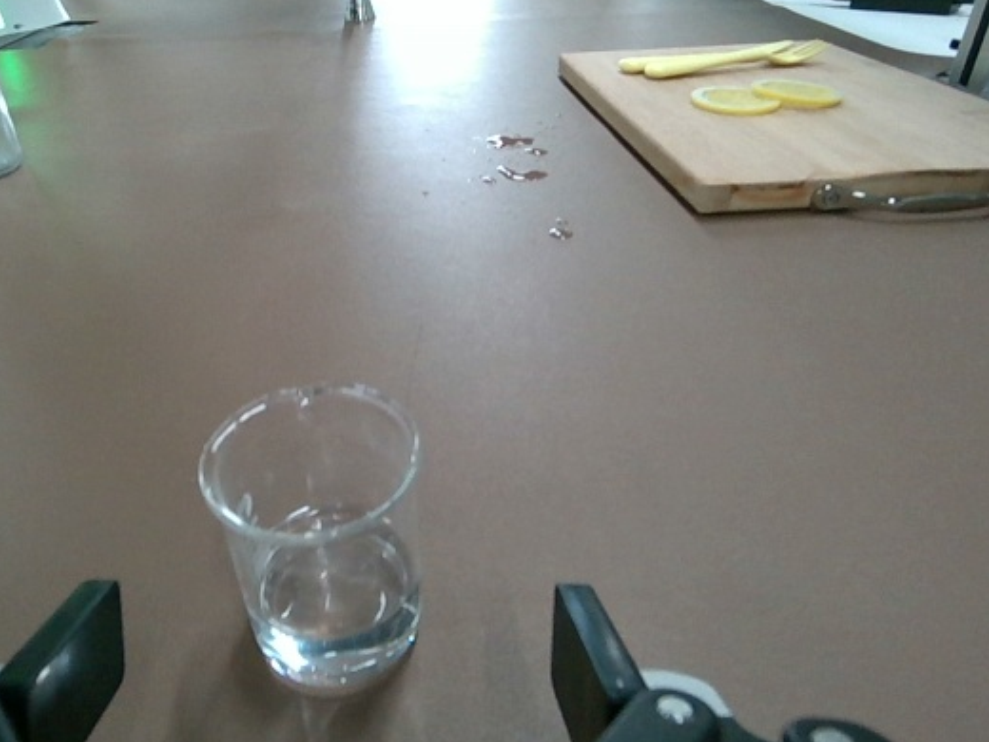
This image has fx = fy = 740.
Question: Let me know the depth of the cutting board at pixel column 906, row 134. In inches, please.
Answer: 17.1

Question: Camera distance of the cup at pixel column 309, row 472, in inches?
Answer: 8.5

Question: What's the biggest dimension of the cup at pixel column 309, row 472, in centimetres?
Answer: 8.2

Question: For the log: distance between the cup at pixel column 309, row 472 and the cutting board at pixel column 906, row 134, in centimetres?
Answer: 42.7

